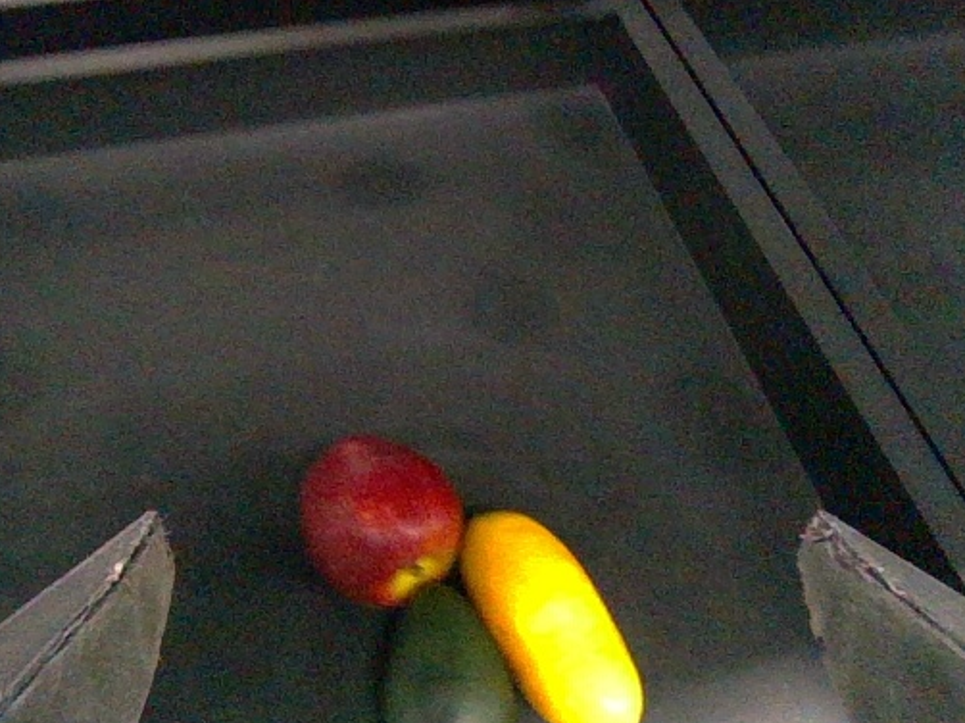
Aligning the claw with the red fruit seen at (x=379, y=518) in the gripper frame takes 0.022 metres left and 0.181 metres down.
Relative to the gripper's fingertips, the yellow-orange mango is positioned 0.058 metres right, 0.211 metres down and 0.167 metres forward.
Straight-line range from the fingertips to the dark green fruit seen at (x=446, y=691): 0.266 metres.
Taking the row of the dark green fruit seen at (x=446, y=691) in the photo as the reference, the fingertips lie above it.
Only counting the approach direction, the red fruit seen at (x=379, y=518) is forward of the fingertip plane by 0.206 metres.
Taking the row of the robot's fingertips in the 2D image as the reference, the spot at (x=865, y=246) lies above it.
